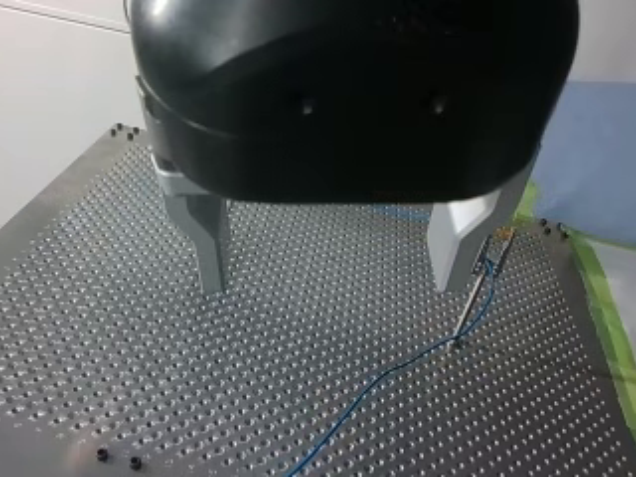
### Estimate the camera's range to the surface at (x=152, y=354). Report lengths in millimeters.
629 mm

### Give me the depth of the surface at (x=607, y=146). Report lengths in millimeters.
1331 mm

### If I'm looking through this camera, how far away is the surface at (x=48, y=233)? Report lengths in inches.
30.2 in

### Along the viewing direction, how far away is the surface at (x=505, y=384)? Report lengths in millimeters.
707 mm

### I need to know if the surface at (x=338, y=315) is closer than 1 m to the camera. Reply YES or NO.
YES

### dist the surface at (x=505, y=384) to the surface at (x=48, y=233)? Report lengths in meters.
0.595 m

